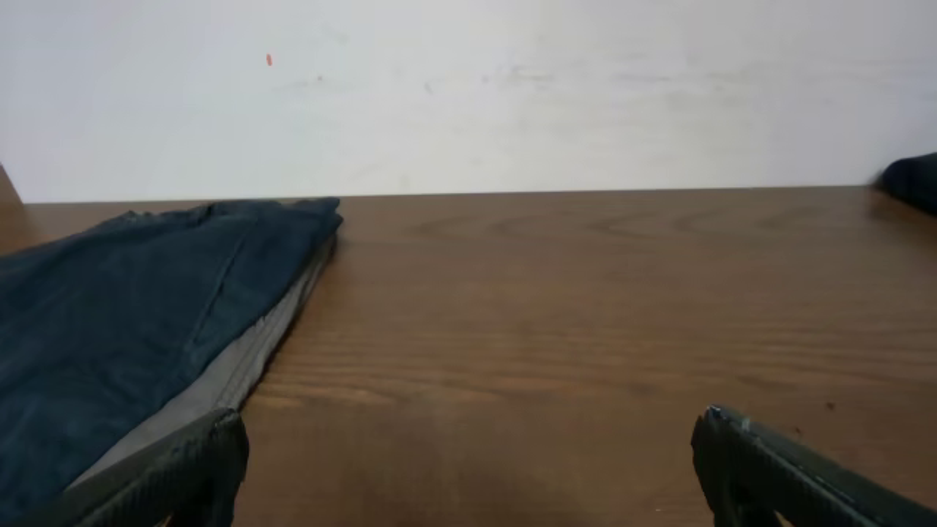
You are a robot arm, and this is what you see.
How far do I shift left or right to line up with the navy cloth near 132,297? (in centimeters) -> left: 23.9
How far does the TCP still need to travel forward to reach the level of the navy cloth near 132,297? (in centimeters) Digits only. -> 21.6
